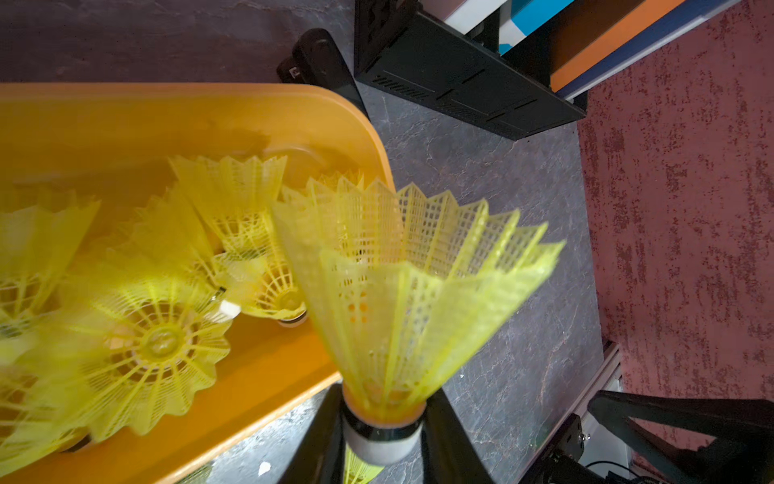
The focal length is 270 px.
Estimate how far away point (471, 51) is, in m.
0.207
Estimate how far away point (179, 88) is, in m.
0.125
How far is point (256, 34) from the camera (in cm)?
20.4
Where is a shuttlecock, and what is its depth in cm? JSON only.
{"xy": [232, 188], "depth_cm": 14.9}
